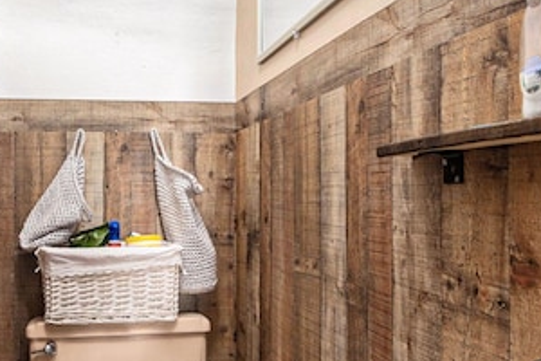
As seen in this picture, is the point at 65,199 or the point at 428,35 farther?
the point at 65,199

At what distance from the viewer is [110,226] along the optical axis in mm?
1717

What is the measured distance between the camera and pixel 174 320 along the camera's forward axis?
171 cm

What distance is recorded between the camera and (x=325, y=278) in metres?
1.39

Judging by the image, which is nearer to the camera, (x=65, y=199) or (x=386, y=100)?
(x=386, y=100)

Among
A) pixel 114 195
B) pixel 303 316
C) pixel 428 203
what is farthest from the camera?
pixel 114 195

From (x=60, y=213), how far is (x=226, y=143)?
69 centimetres

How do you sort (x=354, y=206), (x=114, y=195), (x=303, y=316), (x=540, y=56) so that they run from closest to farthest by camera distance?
(x=540, y=56) → (x=354, y=206) → (x=303, y=316) → (x=114, y=195)

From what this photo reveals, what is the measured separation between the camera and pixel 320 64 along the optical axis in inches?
56.9

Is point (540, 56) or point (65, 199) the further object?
point (65, 199)

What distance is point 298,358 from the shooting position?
153 cm

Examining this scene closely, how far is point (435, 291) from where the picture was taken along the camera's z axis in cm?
100

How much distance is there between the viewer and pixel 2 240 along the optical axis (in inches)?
71.9

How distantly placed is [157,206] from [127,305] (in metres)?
0.44

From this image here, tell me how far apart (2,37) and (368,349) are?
5.34ft

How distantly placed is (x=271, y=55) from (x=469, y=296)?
3.54 ft

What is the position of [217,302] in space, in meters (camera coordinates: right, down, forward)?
(-0.21, 0.46, 2.05)

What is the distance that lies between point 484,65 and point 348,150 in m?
0.42

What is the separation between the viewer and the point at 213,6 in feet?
7.01

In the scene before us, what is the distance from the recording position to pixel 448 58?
99 cm

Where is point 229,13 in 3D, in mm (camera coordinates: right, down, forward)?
(-168, -637, 2157)

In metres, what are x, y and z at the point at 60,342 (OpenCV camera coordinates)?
(-0.66, 0.51, 1.63)

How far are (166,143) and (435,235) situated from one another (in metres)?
1.24
